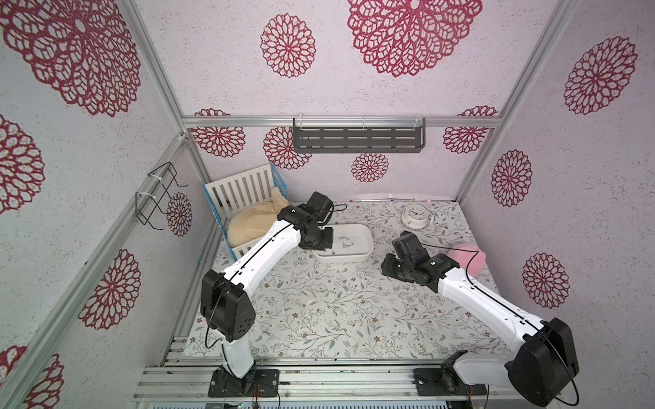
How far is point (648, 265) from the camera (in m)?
0.539
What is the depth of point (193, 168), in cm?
107.3
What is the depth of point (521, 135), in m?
0.875
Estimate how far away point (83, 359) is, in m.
0.584
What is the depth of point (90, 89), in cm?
60.0
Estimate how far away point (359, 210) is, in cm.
121.1
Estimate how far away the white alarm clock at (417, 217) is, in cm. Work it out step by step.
Real size ≈ 13.6 cm
Opposite edges: (403, 210), (431, 224)
Apparent size = √((431 - 403)² + (224 - 210)²) = 31 px
Focal length ≈ 250 px
Distance from the camera = focal length · real size / apparent size = 250 · 13.6 / 31 = 109.7 cm
